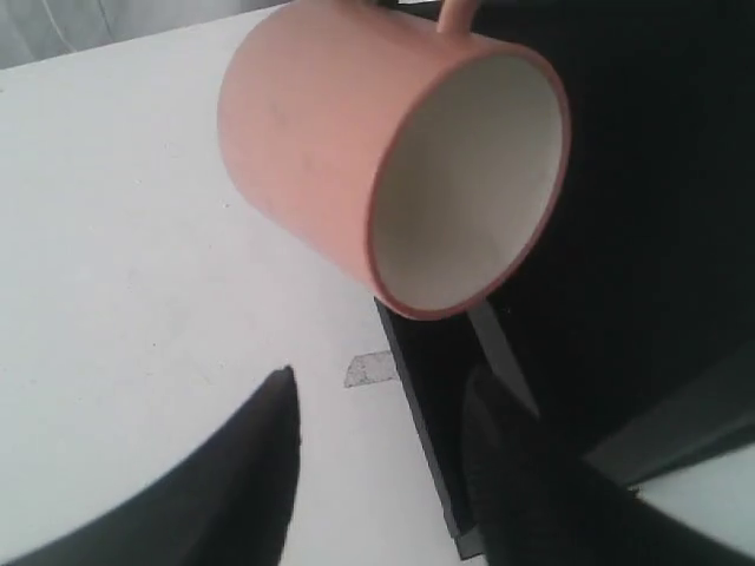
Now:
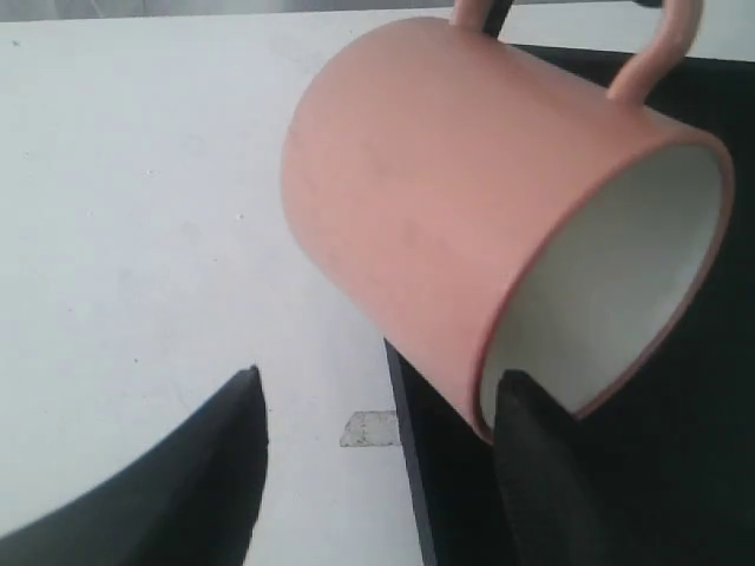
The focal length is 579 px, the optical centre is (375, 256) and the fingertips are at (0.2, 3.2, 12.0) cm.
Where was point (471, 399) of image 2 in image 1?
[373, 276]
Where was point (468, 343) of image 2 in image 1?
[358, 230]
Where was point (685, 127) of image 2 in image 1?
[502, 43]
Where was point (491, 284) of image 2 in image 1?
[362, 183]
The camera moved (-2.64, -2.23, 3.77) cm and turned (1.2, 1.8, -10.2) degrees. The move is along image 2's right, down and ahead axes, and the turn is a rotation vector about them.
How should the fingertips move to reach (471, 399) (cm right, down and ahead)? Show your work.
In image 1: (373, 276)
Lens distortion: small
With the camera's turn undone = (373, 276) rotated by (-1.2, -1.8, 10.2) degrees = (350, 286)
Disparity in x = 350 - 471 = -121 px
Pixels from centre = 350 - 375 = -25 px
Depth = (focal length * move right - pixels from centre * move ahead) / disparity = (579 * (-2.64) - (-25) * 3.77) / (-121) = (-1528.56 - (-94.25)) / (-121) = -1434.31 / (-121) = 11.9 cm
Right of the camera = (x - centre x) * depth / focal length = (471 - 375) * 11.9 / 579 = 2.0 cm
Down from the camera = (y - centre y) * depth / focal length = (399 - 256) * 11.9 / 579 = 2.9 cm
From the fingertips = (right, down, depth) - fingertips = (2.0, 2.9, 11.9) - (0.2, 3.2, 12.0) = (1.8, -0.3, -0.1) cm
Between the fingers? yes
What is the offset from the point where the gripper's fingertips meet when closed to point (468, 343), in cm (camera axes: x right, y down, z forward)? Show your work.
In image 1: (358, 230)
Lens distortion: small
With the camera's turn undone = (358, 230) rotated by (-1.2, -1.8, 10.2) degrees = (344, 238)
Disparity in x = 344 - 468 = -124 px
Pixels from centre = 344 - 375 = -31 px
Depth = (focal length * move right - pixels from centre * move ahead) / disparity = (579 * (-2.64) - (-31) * 3.77) / (-124) = (-1528.56 - (-116.87)) / (-124) = -1411.69 / (-124) = 11.4 cm
Right of the camera = (x - centre x) * depth / focal length = (468 - 375) * 11.4 / 579 = 1.8 cm
Down from the camera = (y - centre y) * depth / focal length = (343 - 256) * 11.4 / 579 = 1.7 cm
From the fingertips = (right, down, depth) - fingertips = (1.8, 1.7, 11.4) - (0.2, 3.2, 12.0) = (1.6, -1.5, -0.6) cm
Between the fingers? maybe
